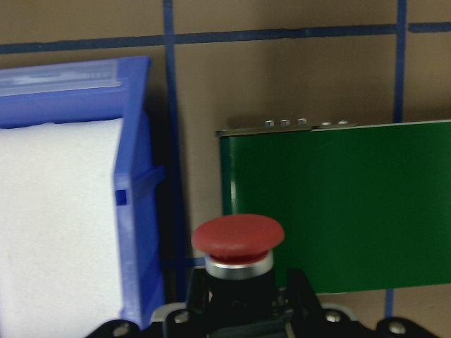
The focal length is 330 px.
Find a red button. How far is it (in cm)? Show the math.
Position in the image: (242, 239)
Opposite edges: (192, 239), (282, 239)
Size in the image = 282 - 192 = 90 px
Real size ≈ 4.1 cm
Distance from the camera = focal length × real size / size in the image = 330 × 4.1 / 90 = 15.0 cm
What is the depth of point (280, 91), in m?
0.34
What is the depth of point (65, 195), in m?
0.32
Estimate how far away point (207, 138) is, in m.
0.35
